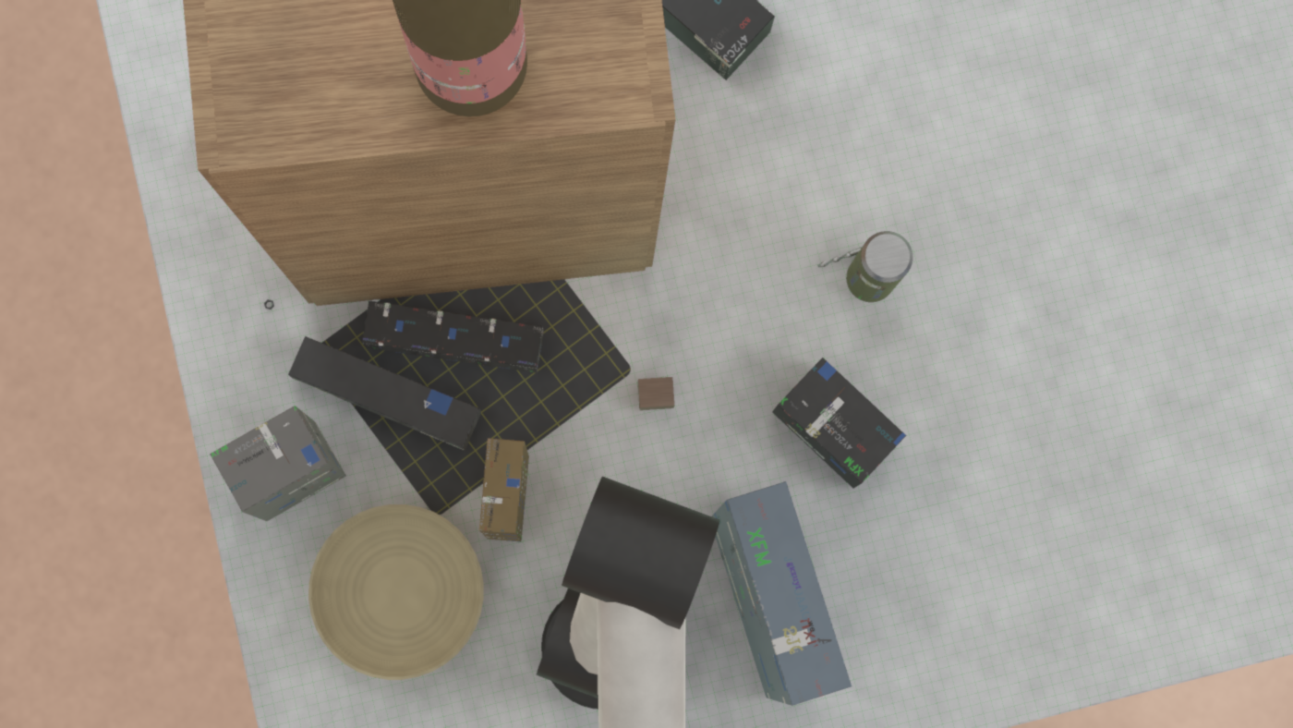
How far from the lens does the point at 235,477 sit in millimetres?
2040

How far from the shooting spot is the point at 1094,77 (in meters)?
2.281

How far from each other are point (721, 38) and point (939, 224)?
310 mm

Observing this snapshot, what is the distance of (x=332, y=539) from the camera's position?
215.2 cm

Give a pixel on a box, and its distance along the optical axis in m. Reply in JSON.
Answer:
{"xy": [839, 423], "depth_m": 2.152}

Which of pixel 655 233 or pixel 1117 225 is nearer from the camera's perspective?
pixel 655 233

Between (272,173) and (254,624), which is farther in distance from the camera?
(254,624)

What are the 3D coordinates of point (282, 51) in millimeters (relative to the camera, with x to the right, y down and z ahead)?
(-282, -242, 1614)

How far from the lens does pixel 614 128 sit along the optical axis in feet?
5.290

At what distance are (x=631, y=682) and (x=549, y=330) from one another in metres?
0.561

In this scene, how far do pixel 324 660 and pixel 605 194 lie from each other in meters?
0.644

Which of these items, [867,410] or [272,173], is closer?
[272,173]

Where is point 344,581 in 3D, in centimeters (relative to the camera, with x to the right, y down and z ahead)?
(-31.6, 22.7, 217.7)

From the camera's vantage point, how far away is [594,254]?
2.113 meters

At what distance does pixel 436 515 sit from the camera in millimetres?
2155

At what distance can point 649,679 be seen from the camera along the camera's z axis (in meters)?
1.764

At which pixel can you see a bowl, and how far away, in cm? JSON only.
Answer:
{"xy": [395, 591], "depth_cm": 218.3}

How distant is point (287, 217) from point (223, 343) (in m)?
0.468

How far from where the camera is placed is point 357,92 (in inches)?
63.43
